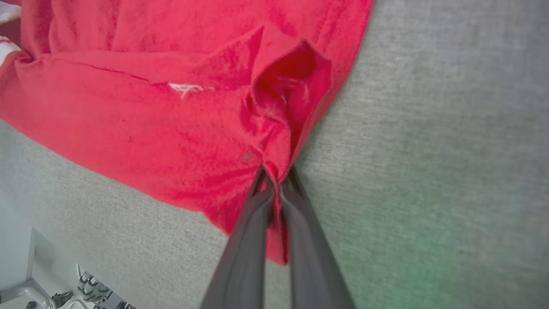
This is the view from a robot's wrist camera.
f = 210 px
### Tell me the distance between the camera and the point at column 487, row 196. Reply in plain English.
Close to 7.2 centimeters.

### Compare the depth of the point at column 259, row 129 and the point at column 129, row 224. Which is farther? Reply in plain English.
The point at column 129, row 224 is more distant.

### Are the camera and the point at column 355, row 71 separated by more than 5.1 centimeters? Write 1 for yes and 0 for no.
1

### What is the Euclidean distance between the point at column 483, row 254 and the point at column 259, row 129? Reply in plain English.
Roughly 10.0 centimeters.

### Depth to the point at column 240, row 129, please. Reply in plain English.
Close to 9.7 centimeters.

### The point at column 129, row 224 is how far from the point at column 355, row 71? Reply in plain English.
Looks like 16.5 centimeters.

### If I drew a straight line from the point at column 240, row 129 to the point at column 487, row 196, how long would it be? Reply in plain English.
The distance is about 9.9 centimeters.

